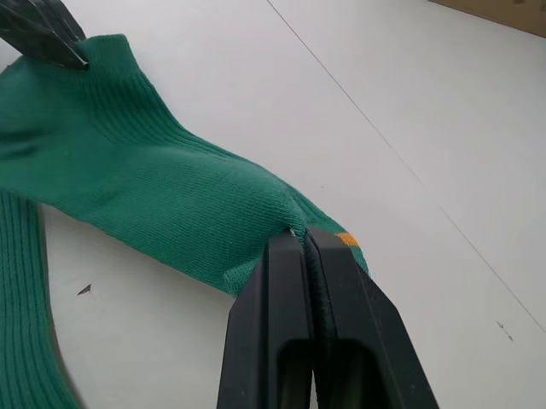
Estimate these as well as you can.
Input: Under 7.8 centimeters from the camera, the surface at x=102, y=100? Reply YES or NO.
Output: NO
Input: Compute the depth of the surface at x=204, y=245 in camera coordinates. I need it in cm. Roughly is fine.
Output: 12 centimeters
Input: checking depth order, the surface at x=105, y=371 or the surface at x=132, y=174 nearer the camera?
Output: The surface at x=105, y=371
